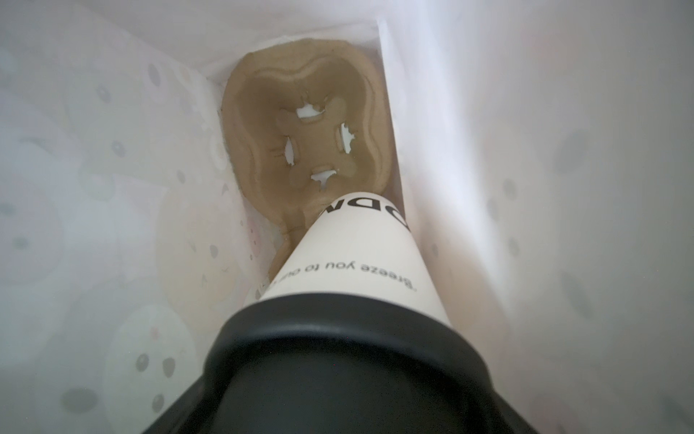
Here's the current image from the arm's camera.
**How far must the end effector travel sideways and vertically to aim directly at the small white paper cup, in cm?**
right 0.2; up 4.6

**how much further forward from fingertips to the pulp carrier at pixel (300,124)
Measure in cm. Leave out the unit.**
13.3

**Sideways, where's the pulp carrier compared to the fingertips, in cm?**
left 3.2

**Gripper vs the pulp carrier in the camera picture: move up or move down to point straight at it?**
up

